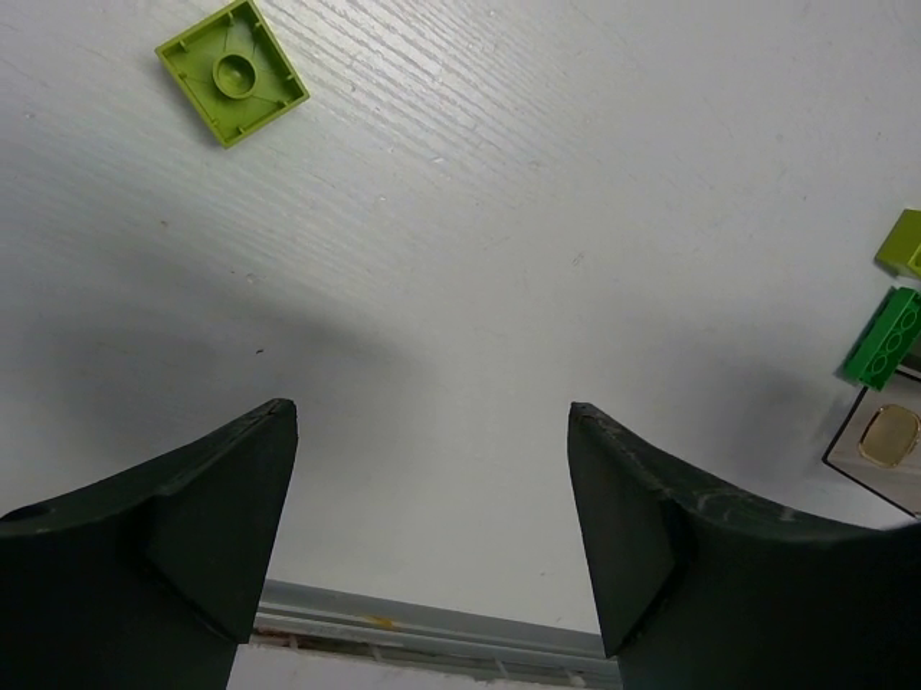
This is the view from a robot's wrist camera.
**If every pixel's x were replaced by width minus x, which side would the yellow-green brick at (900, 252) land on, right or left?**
left

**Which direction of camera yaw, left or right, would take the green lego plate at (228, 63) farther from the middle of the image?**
right

